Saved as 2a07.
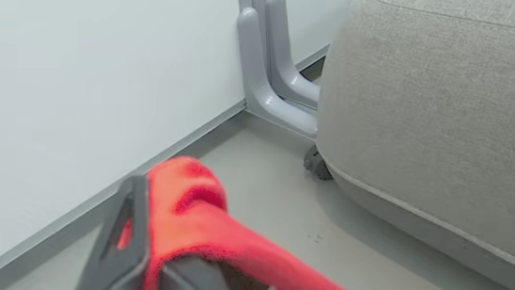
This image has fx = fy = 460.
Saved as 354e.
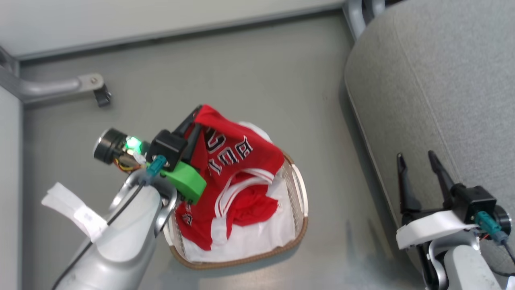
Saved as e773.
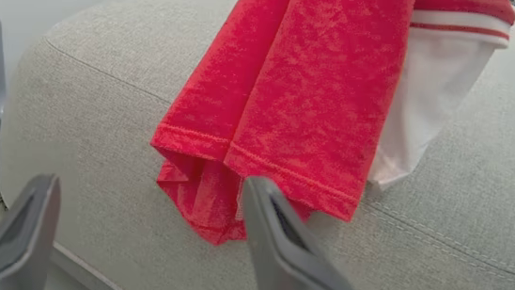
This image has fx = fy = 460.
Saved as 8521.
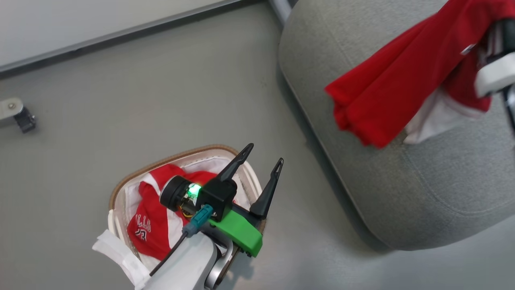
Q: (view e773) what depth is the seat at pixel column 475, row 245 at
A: 13.9 inches
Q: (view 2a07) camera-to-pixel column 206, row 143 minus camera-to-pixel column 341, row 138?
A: 10.6 inches
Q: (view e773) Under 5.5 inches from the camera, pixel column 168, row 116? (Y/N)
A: N
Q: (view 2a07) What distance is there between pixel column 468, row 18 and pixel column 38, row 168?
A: 19.5 inches
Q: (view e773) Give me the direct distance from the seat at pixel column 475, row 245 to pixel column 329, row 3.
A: 7.7 inches
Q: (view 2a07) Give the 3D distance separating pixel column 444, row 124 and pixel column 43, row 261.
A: 22.0 inches
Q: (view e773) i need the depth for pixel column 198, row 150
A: 12.5 inches
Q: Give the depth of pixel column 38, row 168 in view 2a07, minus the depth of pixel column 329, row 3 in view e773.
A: 10.5 inches
